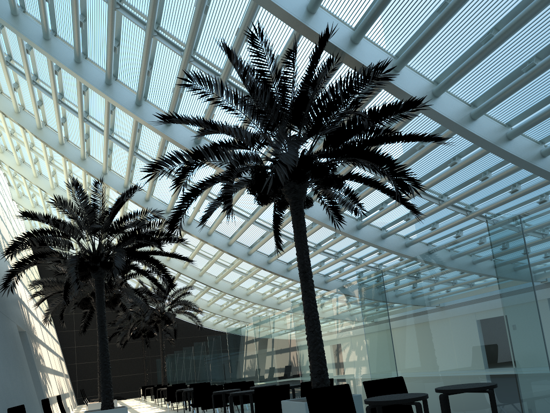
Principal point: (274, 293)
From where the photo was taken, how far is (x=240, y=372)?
15.6m

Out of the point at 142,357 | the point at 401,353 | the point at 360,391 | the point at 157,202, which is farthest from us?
the point at 142,357

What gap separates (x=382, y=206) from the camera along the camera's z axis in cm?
1395

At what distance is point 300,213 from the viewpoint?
8.26 metres

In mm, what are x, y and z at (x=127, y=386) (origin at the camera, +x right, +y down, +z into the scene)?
(-11113, 6974, 35296)

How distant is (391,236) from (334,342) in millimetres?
7178

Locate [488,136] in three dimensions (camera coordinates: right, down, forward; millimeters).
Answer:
(4346, -3200, 9531)

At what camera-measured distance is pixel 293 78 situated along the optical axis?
7.55 metres

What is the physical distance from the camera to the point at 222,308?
3151cm

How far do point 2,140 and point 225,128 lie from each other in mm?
20094

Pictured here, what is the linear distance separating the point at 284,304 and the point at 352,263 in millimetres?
9031

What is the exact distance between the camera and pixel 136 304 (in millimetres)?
24352

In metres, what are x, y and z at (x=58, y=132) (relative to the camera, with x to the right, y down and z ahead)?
(-8.11, -6.05, 17.52)

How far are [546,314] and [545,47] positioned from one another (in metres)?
5.52

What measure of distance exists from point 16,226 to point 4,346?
17647 millimetres

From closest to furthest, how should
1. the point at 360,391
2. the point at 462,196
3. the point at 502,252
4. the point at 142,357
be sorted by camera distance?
the point at 502,252, the point at 360,391, the point at 462,196, the point at 142,357

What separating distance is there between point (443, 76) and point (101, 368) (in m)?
10.3

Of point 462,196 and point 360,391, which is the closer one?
point 360,391

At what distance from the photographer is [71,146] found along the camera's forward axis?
1853 cm

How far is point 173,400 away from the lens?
1821cm

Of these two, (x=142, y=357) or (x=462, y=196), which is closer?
(x=462, y=196)

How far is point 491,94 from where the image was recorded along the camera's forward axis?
9.24m

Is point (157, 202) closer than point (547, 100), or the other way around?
point (547, 100)
